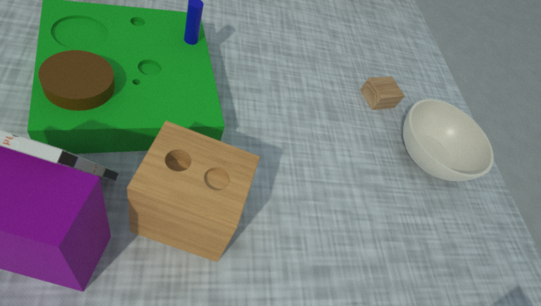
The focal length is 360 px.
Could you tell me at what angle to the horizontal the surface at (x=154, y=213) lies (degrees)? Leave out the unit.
90

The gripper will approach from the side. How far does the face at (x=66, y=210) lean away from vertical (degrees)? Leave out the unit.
90

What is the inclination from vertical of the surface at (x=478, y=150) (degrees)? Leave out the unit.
20

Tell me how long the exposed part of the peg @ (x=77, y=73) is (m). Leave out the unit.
0.014

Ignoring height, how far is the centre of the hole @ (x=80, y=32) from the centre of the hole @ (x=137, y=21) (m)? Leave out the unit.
0.054

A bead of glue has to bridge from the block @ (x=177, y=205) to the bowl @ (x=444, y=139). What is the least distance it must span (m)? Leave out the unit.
0.187

